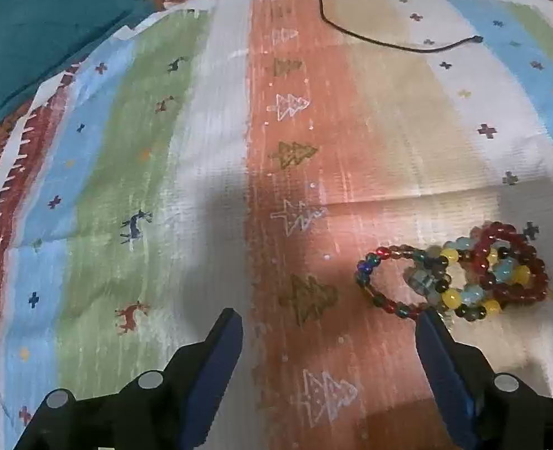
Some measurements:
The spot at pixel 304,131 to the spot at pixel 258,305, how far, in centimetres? 16.5 cm
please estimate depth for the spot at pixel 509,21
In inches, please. 15.0 in
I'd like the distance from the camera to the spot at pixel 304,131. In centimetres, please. 30.8 cm
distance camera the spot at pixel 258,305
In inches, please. 9.2 in
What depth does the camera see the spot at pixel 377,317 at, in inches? 8.5 in
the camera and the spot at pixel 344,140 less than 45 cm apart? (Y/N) Y
